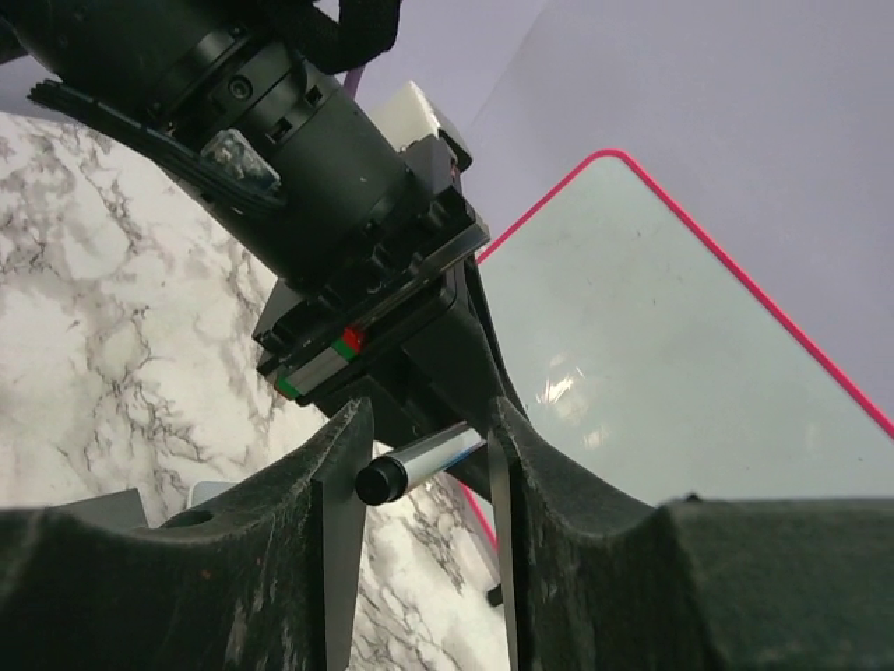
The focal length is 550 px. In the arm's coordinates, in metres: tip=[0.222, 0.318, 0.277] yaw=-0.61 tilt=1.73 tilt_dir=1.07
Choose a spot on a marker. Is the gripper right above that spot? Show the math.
Marker: at (398, 471)
Spot straight below the gripper: (418, 425)
Gap right in the image: about -0.009 m
Gap up in the image: about -0.026 m
Image right, in the arm's axes = (cos(yaw), sin(yaw)) = (cos(-0.61), sin(-0.61)) = (0.820, -0.573)
Image up, in the arm's axes = (-sin(yaw), cos(yaw)) = (0.573, 0.820)
Move = gap right * image right + gap up * image up = -0.009 * (0.820, -0.573) + (-0.026) * (0.573, 0.820) = (-0.022, -0.016) m
New position = tip + move = (0.222, 0.318) + (-0.022, -0.016) = (0.200, 0.302) m
Distance to move = sqrt((-0.022)^2 + (-0.016)^2) = 0.027 m
Lined up (within 0.02 m)? 0.027 >= 0.02, so no
